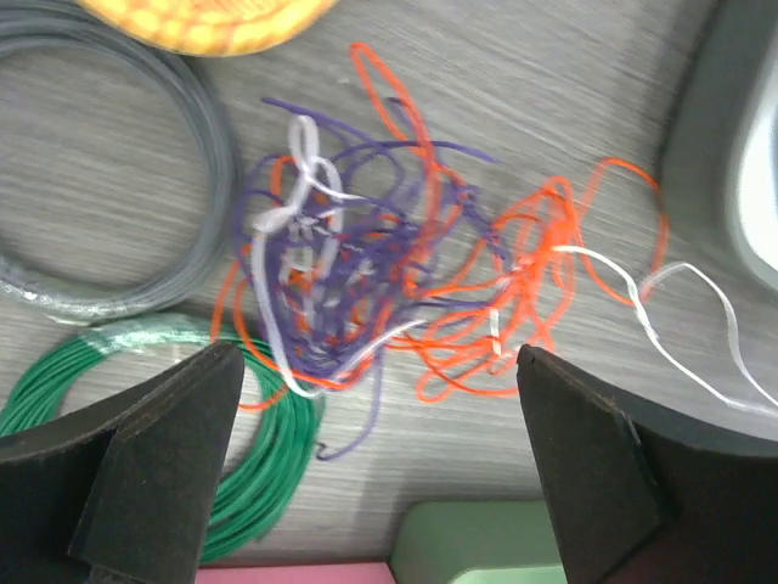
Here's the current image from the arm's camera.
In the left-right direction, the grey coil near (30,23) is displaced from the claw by 122 millimeters to the left.
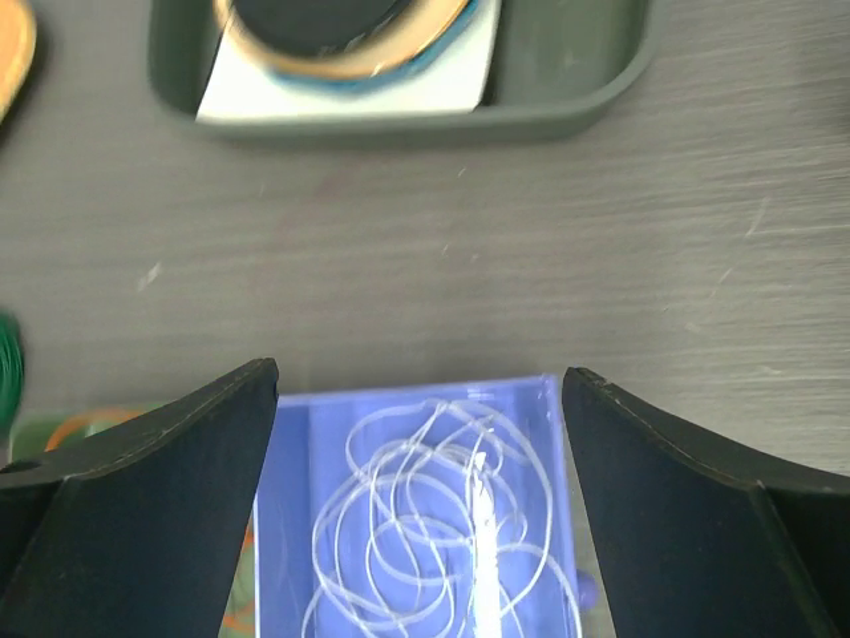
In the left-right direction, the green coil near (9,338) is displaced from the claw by 335 millimeters to the left.
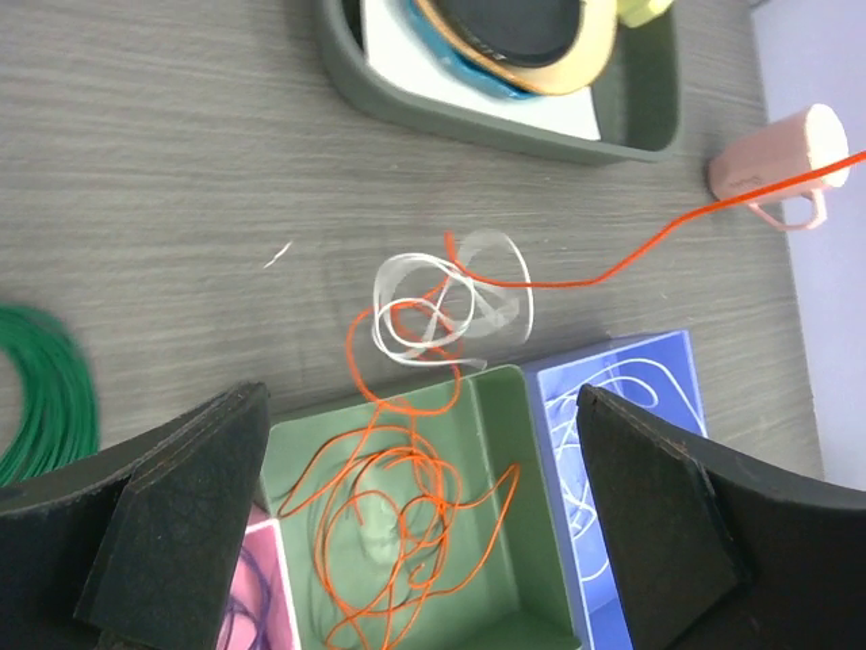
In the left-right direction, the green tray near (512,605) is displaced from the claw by 63 millimeters to the right.
